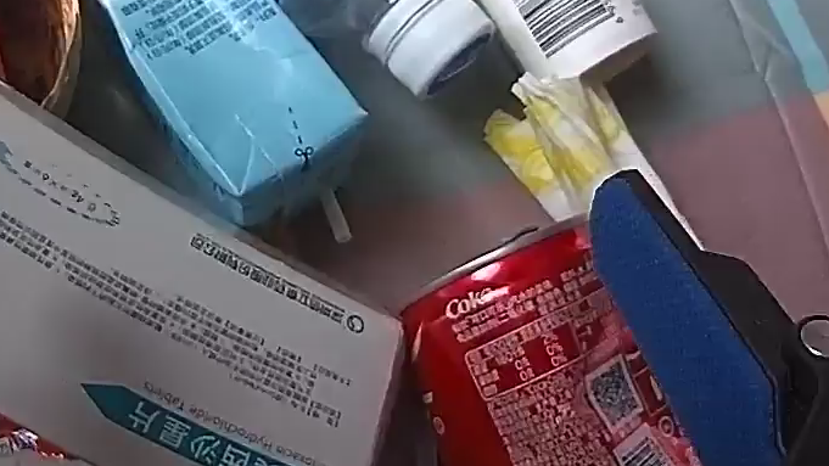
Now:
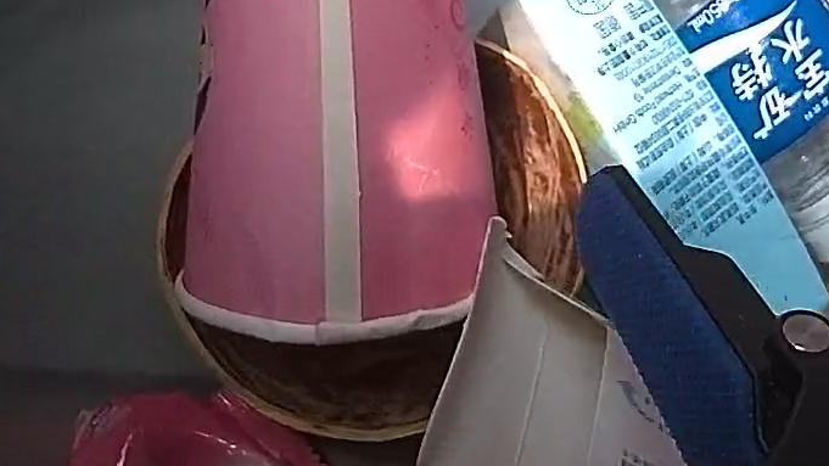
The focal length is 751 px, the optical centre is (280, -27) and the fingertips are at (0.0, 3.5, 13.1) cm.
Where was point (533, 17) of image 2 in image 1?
out of view
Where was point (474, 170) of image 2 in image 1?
out of view
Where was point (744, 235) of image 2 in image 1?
[239, 51]
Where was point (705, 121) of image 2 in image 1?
out of view
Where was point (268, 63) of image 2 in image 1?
out of view
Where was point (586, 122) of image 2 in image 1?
out of view
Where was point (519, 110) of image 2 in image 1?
out of view
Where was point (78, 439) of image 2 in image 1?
out of view
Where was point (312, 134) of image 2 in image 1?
out of view
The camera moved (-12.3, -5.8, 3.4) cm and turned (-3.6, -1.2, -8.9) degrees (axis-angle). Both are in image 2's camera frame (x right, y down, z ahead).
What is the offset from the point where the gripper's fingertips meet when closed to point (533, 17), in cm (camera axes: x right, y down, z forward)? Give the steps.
In image 1: out of view, so can't triangulate
Depth by eye ≈ 17.6 cm
Right of the camera ≈ 6.2 cm
Down from the camera ≈ 1.1 cm
From the fingertips = (right, down, depth) - fingertips = (6.2, 1.1, 17.6) - (0.0, 3.5, 13.1) = (6.2, -2.4, 4.5) cm
Between the fingers? no
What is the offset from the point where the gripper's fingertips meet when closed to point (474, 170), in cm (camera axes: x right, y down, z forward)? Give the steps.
In image 1: out of view, so can't triangulate
Depth by eye ≈ 13.9 cm
Right of the camera ≈ 3.8 cm
Down from the camera ≈ 3.8 cm
From the fingertips = (right, down, depth) - fingertips = (3.8, 3.8, 13.9) - (0.0, 3.5, 13.1) = (3.8, 0.3, 0.8) cm
Between the fingers? maybe
